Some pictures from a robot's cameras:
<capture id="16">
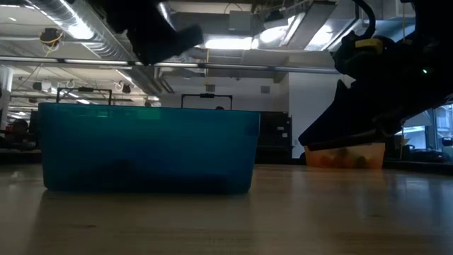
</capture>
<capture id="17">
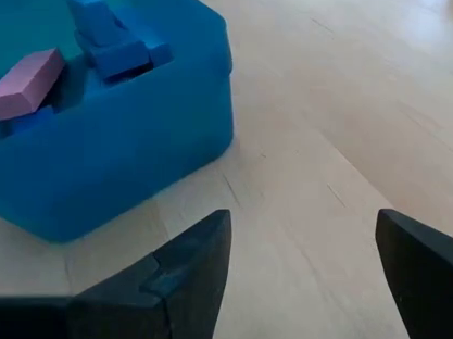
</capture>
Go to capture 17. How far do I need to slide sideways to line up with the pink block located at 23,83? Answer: 15.8cm left
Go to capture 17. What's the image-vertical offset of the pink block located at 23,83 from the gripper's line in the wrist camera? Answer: 3.1cm up
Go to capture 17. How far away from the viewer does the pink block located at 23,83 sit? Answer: roughly 20.2cm
